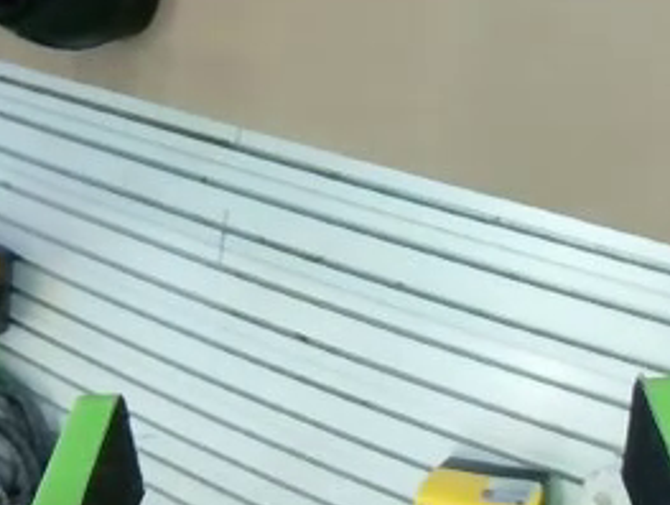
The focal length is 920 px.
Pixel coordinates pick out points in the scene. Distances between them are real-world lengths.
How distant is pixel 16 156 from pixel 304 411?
33.0 cm

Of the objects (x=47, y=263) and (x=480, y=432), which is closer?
(x=480, y=432)

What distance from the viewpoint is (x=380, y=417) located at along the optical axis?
24.98 inches

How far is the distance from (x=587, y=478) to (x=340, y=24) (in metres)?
0.326

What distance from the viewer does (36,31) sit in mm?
438

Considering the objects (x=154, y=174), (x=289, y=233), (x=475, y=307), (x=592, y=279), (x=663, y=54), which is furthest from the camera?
(x=154, y=174)

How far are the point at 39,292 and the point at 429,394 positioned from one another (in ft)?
1.192

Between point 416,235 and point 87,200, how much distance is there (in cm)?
28.7

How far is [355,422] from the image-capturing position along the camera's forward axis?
0.647 m

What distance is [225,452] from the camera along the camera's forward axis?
71.1 cm

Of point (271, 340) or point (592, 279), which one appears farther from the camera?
point (271, 340)

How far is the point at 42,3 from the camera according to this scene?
1.394 ft

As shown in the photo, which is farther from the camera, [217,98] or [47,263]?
[47,263]

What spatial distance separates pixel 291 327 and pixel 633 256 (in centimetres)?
24.7

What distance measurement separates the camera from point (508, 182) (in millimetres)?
412

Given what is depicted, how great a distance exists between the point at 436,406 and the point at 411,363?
0.034 metres

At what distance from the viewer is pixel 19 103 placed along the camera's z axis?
2.440ft

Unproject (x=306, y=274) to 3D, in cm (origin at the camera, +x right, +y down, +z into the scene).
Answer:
(-1.9, 1.5, 63.8)

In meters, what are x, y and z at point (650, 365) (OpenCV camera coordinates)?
(0.189, 0.071, 0.535)

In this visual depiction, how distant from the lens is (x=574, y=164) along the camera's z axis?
0.396 meters

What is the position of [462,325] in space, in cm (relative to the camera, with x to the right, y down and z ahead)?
(8.1, 4.7, 58.9)

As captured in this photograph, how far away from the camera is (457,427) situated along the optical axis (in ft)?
1.993

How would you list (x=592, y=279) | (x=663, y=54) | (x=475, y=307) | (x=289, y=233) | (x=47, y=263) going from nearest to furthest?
(x=663, y=54) → (x=592, y=279) → (x=475, y=307) → (x=289, y=233) → (x=47, y=263)
